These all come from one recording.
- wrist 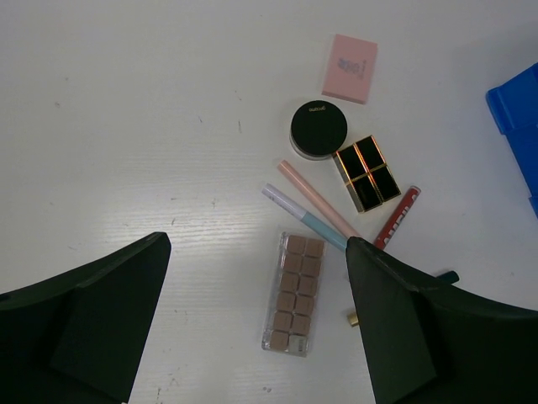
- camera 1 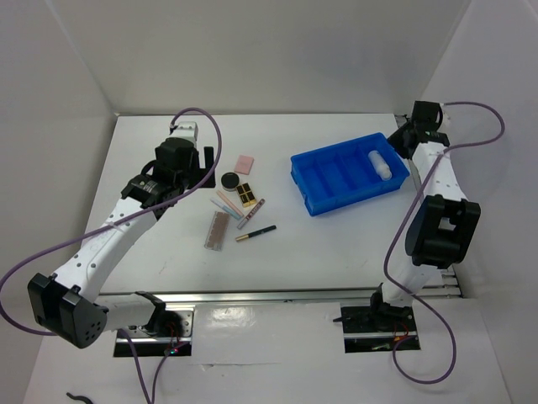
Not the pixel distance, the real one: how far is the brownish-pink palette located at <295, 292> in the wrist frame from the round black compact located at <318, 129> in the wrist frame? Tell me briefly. roughly 17.9 cm
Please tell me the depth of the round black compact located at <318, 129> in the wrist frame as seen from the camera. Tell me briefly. It's about 36.0 cm away.
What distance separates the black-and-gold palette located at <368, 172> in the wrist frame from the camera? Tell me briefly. The black-and-gold palette located at <368, 172> in the wrist frame sits about 36.3 cm away.
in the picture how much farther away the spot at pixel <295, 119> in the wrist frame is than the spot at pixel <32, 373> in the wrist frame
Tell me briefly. Roughly 29.3 cm.
